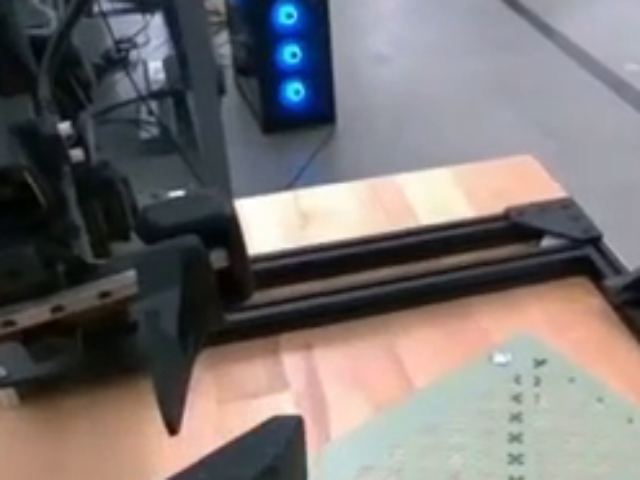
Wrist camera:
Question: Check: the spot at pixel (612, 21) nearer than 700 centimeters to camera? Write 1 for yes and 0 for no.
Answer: 1

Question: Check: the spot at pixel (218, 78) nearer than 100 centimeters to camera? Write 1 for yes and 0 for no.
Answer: 0

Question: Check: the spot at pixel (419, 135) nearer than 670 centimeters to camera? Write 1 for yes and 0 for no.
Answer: 1

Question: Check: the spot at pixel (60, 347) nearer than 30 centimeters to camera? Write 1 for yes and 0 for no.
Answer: 0

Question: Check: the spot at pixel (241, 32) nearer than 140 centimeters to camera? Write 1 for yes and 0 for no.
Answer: 0

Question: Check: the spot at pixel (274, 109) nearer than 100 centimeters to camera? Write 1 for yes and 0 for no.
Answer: 0

